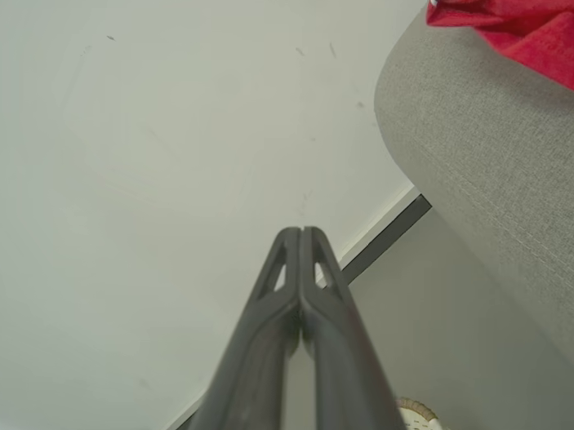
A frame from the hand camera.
Comparing the surface at (180, 166) with the surface at (273, 0), the nearer to the camera is the surface at (273, 0).
In camera coordinates, the surface at (17, 256) has a depth of 72.8 centimetres.
Between the surface at (270, 60) and the surface at (100, 194), the one more in the foreground is the surface at (270, 60).
Checking the surface at (352, 270) against the surface at (571, 196), the farther from the camera turns out to be the surface at (352, 270).
Straight-line distance, the surface at (100, 194) to the surface at (180, 166): 14.3 centimetres.
